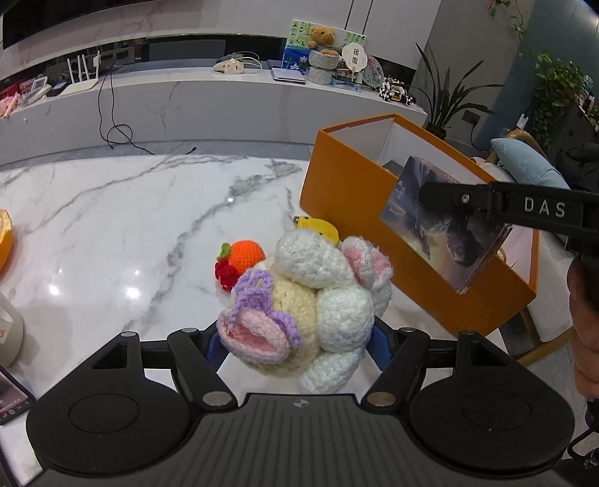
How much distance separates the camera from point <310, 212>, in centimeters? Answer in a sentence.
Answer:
The range from the camera to point <310, 212> is 36.9cm.
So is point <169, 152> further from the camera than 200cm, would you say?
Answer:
No.
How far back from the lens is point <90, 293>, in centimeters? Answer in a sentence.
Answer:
Along the camera's viewing axis, point <90, 293> is 23.4cm out.
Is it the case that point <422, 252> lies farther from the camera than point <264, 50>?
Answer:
No.
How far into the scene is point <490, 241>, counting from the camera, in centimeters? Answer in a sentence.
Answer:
The estimated depth of point <490, 241> from the camera is 14.0cm.
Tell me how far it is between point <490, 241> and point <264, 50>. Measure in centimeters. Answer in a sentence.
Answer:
The distance of point <490, 241> from point <264, 50> is about 145.9cm.
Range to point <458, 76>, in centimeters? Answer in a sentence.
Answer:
The camera is separated from point <458, 76> by 128.7cm.
